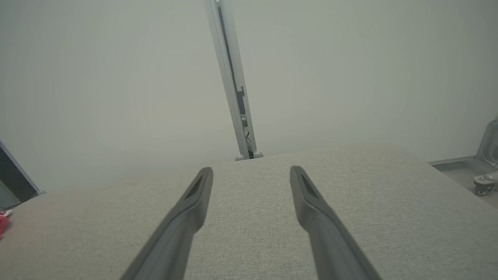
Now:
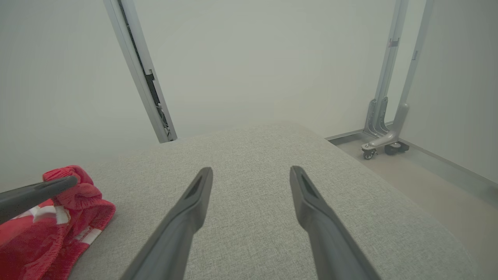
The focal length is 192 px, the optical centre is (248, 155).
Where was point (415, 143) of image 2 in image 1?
out of view
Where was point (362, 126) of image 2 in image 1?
[474, 153]
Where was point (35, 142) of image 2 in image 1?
[143, 144]
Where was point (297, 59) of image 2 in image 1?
[398, 72]
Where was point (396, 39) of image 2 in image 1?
out of view
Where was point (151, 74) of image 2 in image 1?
[241, 91]
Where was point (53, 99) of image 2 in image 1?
[161, 110]
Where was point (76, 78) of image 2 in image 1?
[181, 93]
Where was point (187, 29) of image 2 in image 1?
[281, 46]
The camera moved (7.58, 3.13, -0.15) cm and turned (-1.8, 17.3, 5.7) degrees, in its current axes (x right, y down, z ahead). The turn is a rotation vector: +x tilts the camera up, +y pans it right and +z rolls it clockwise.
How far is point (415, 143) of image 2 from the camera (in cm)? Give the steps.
In image 1: out of view, so can't triangulate
Depth: about 78.6 cm
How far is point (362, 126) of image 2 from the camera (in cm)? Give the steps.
In image 1: (474, 153)
Lens distortion: too large to triangulate
Depth: about 99.7 cm
